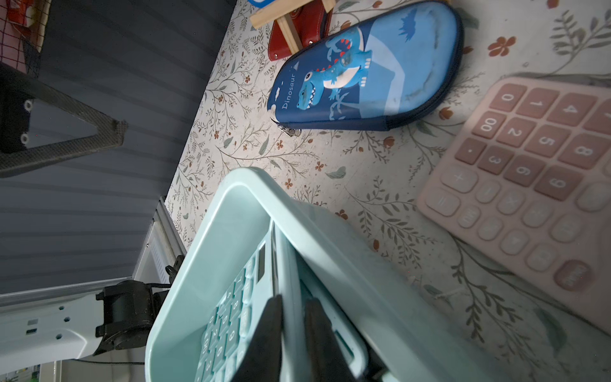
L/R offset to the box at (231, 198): 5 centimetres to the left
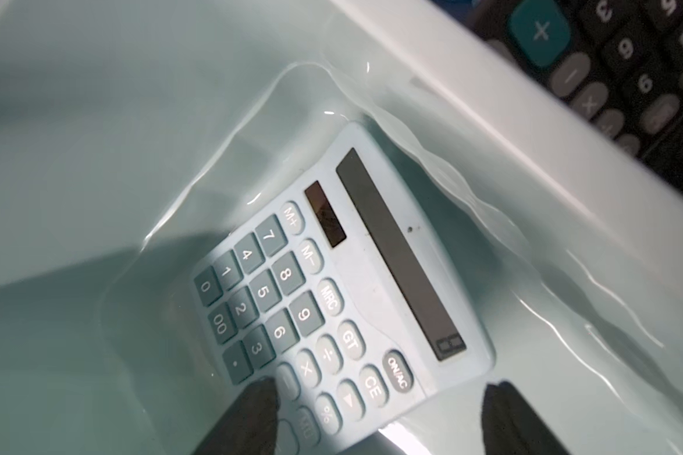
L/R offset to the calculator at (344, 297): 2 centimetres to the left
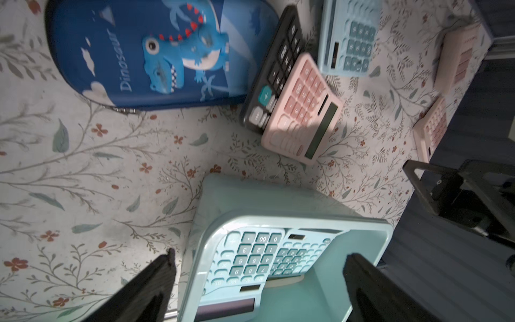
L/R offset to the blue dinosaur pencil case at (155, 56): 10 centimetres to the left
